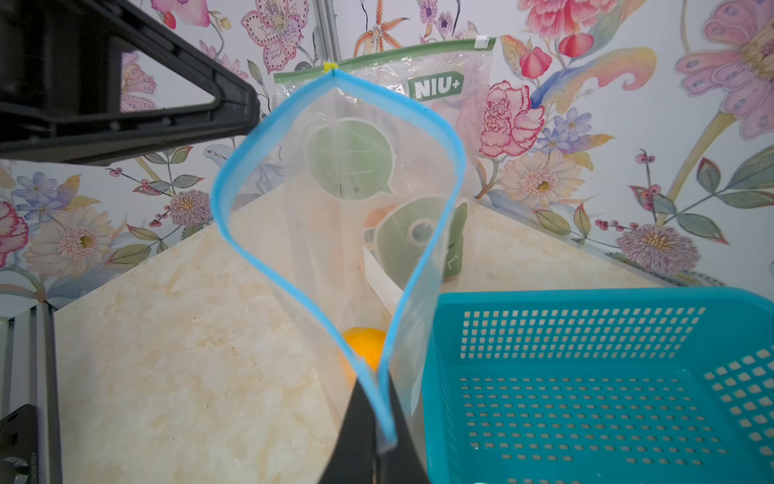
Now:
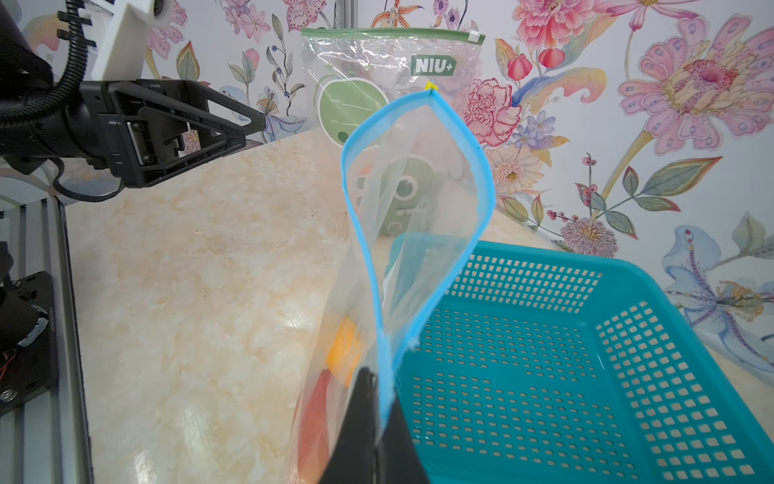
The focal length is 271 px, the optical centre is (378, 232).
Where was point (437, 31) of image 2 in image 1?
[433, 45]
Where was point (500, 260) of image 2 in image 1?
[562, 312]
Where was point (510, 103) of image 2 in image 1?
[530, 105]
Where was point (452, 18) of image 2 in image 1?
[445, 23]
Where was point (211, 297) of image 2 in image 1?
[215, 406]
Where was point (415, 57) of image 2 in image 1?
[413, 80]
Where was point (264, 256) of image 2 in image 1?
[272, 338]
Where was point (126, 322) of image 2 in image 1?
[118, 460]
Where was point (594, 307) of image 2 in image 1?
[698, 351]
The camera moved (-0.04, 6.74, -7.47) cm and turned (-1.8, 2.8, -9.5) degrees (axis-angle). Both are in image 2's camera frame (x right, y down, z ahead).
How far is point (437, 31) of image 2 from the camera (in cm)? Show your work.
Same point in image 1: (433, 45)
Lens distortion: small, but non-square pixels can throw off triangulation
Depth by eye ≈ 37.0 cm
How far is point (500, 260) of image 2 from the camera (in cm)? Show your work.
Same point in image 1: (562, 312)
Lens distortion: small
Without the rotation = (562, 312) rotated by (1.8, -2.8, 9.5) degrees = (527, 328)
Parallax in y = 328 − 260 = 68 px
Pixels from centre = 328 − 232 = 96 px
Depth = (focal length × move down − pixels from centre × move ahead) ÷ parallax = (271 × 6.74 − 96 × (-7.47)) ÷ 68 = (1826.54 − (-717.12)) ÷ 68 = 2543.66 ÷ 68 = 37.4 cm
